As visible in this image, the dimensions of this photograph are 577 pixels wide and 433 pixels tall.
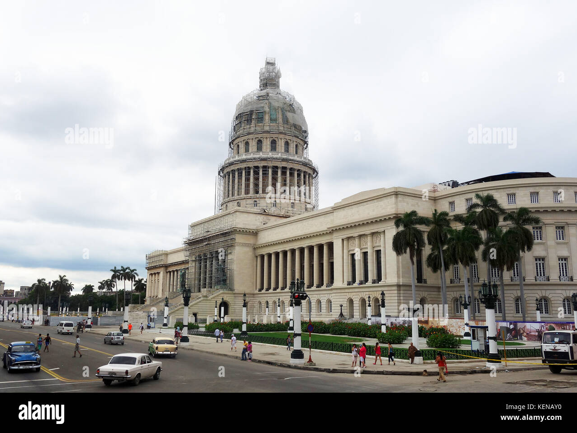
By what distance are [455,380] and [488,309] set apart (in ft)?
23.4

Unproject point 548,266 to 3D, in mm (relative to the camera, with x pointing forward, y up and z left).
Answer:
(59859, -6158, -32267)

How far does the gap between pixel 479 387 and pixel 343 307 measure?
5229cm

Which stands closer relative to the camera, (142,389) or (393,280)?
(142,389)

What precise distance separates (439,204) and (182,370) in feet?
168

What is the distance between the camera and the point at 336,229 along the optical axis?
7666 centimetres

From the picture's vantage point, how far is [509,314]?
2343 inches

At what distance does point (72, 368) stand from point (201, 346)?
18653mm

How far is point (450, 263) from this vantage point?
57247 millimetres

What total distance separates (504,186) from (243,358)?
44734 millimetres

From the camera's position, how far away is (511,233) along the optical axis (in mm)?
54415

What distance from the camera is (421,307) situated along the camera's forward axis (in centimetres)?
6463

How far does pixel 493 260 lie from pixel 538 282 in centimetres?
982

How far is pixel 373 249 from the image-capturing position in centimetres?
7008

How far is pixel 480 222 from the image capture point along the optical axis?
180ft

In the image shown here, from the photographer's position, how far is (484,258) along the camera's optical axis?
5689 centimetres

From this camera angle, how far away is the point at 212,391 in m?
19.6

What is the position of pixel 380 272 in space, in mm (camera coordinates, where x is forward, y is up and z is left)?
(68955, -7991, -13199)

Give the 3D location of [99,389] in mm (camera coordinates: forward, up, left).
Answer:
(20089, -7175, 7839)
